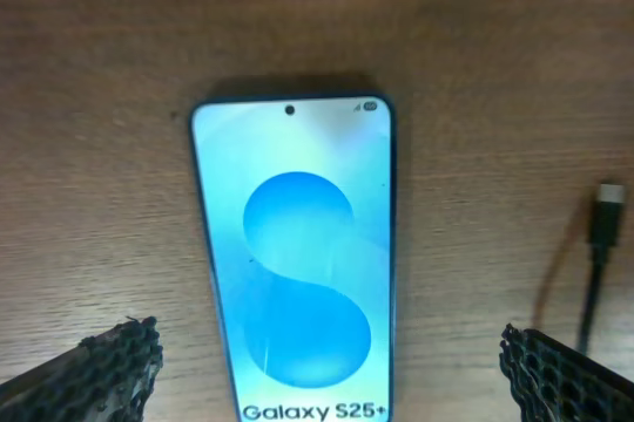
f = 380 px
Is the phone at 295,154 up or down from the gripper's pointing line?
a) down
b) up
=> b
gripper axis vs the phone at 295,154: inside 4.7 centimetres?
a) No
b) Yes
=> b
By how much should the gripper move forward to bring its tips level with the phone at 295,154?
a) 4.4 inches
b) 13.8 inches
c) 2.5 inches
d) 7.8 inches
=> c
